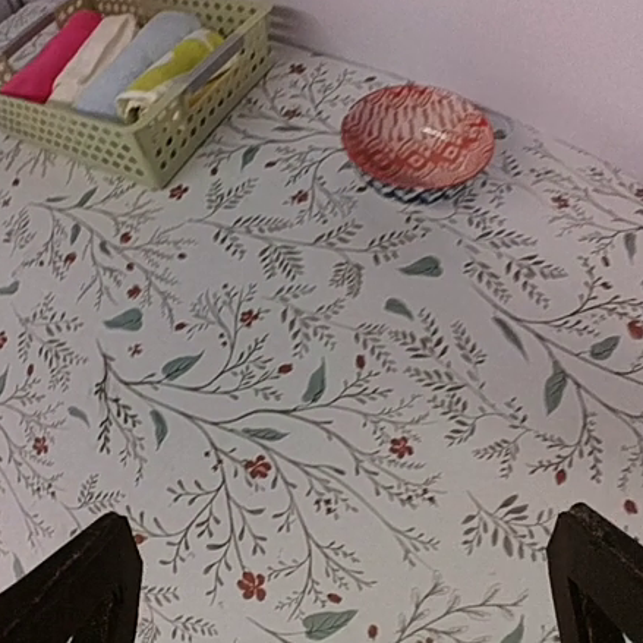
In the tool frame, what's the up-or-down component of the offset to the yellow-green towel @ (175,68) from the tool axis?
Roughly 9 centimeters up.
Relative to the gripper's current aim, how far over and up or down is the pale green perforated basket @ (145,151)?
Shift 15 centimeters left and 3 centimeters up.
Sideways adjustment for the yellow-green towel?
Probably 14 centimeters left.
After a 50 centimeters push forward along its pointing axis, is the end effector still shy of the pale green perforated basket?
nope
